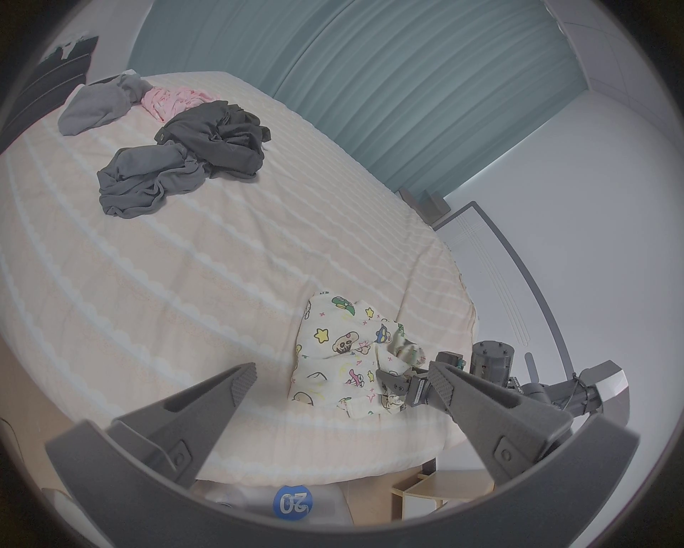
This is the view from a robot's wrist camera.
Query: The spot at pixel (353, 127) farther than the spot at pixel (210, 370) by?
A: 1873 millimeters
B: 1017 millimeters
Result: B
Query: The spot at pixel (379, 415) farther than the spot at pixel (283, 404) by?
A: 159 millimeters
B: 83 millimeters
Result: B
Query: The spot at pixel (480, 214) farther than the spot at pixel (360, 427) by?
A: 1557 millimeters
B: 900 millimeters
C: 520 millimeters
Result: B
